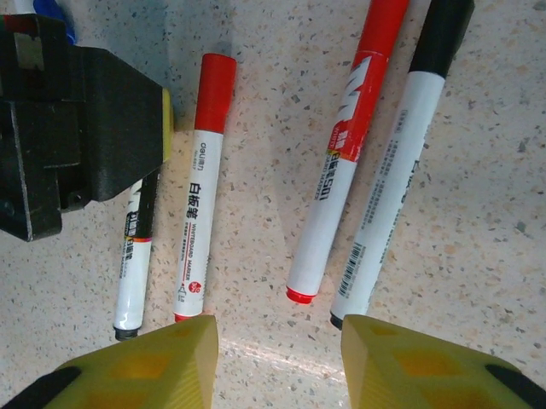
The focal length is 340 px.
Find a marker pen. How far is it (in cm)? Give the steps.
Position in the image: (448, 16)
Edges: (383, 156), (416, 167)
Apparent size = sqrt((416 - 383)^2 + (167 - 156)^2) = 35 px
True size: about 1.4 cm
Distance from the camera = focal length * true size / apparent size = 340 * 1.4 / 35 = 13.6 cm
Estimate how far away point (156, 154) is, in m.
0.159
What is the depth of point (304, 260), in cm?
15.2
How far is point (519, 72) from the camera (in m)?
0.129
